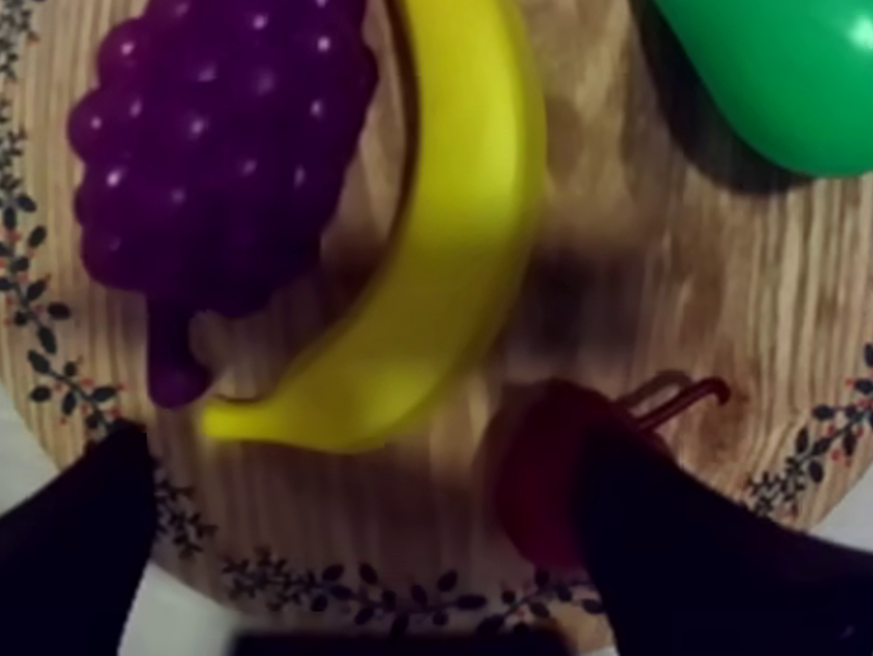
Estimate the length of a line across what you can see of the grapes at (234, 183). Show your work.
Physical span ≈ 6.3 cm
Opposite edges: (80, 183), (342, 183)
Span in pixels = 342 - 80 = 262 px
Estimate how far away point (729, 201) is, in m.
0.191
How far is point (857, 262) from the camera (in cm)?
18.1
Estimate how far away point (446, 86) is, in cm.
16.7
